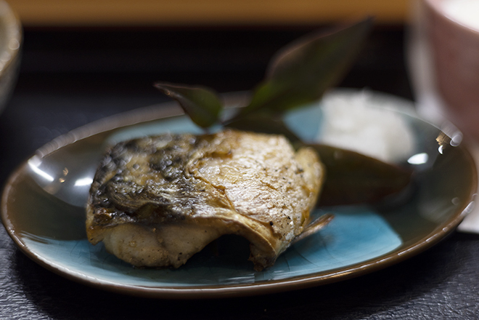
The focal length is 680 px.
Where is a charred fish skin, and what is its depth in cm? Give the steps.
Location: (202, 195)
Edge pixels: (86, 210), (321, 184)
Span in the image = sqrt((321 - 86)**2 + (210 - 184)**2) = 236 px
Physical span ~ 8.4 cm
Distance from the camera = focal length * physical span / span in the image = 680 * 8.4 / 236 = 24.2 cm
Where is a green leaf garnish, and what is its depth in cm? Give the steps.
Location: (294, 92)
Edge pixels: (154, 84), (409, 180)
Span in the image = sqrt((409 - 154)**2 + (180 - 84)**2) = 272 px
Physical span ~ 12.3 cm
Distance from the camera = focal length * physical span / span in the image = 680 * 12.3 / 272 = 30.8 cm
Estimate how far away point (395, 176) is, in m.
0.279
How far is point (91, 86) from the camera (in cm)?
39.8
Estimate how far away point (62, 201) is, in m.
0.266
